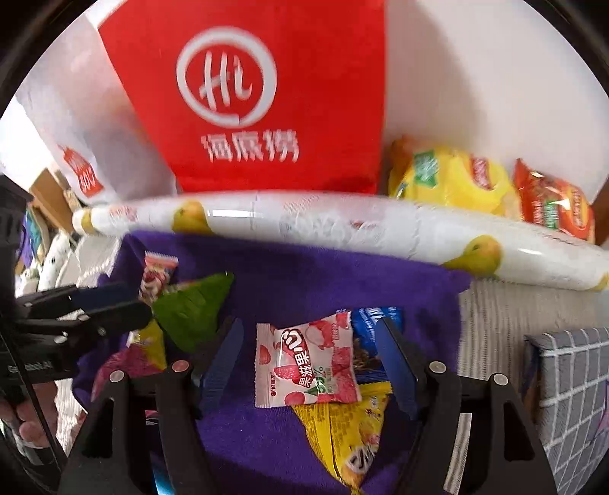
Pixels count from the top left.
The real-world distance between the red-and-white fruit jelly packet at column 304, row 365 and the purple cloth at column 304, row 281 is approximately 70 mm.
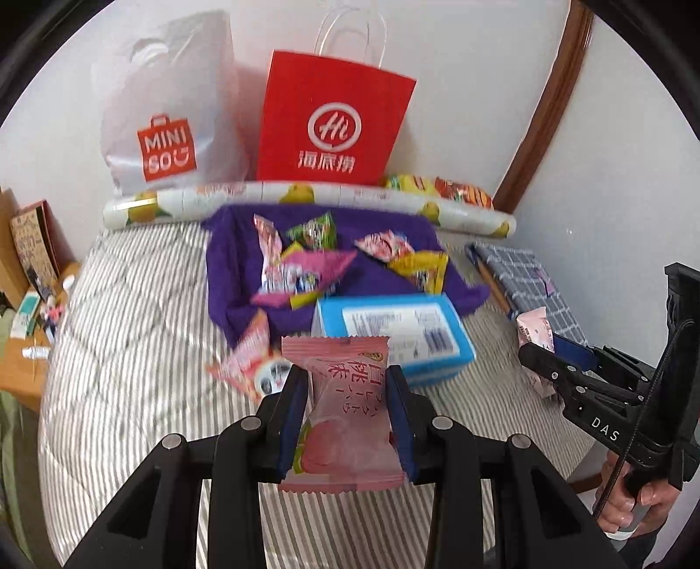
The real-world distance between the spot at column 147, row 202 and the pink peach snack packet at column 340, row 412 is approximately 405 mm.
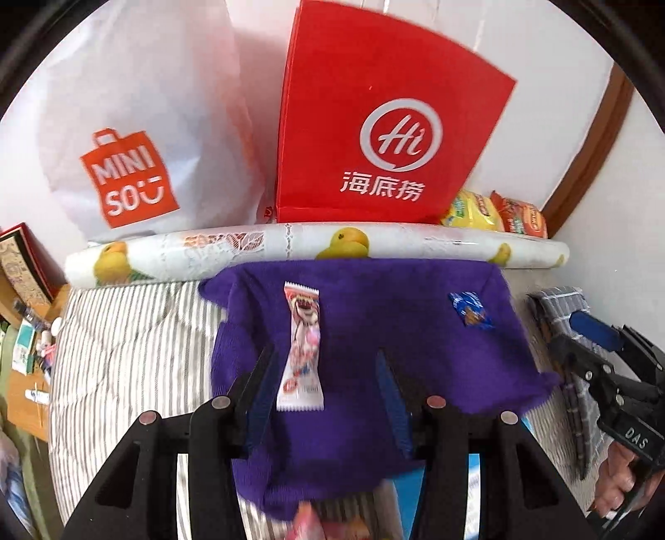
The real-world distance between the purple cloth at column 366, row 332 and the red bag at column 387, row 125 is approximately 205 mm.
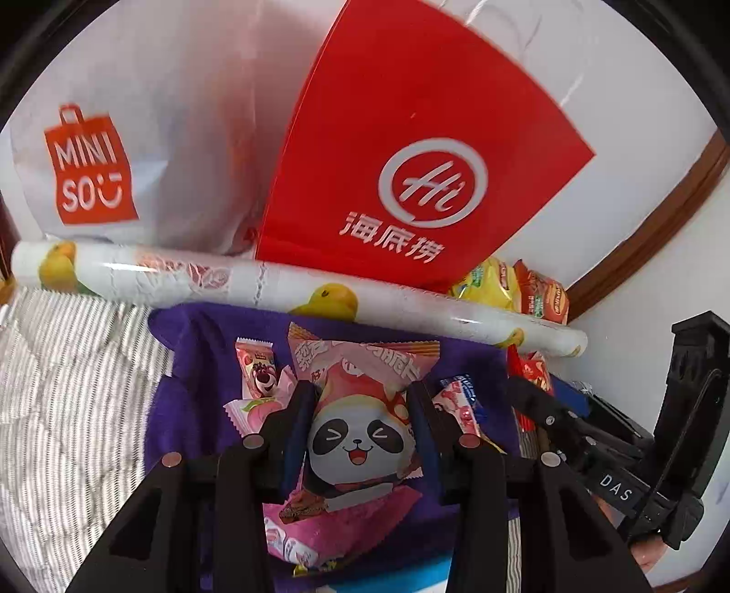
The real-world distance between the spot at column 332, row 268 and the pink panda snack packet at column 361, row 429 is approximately 196 mm.
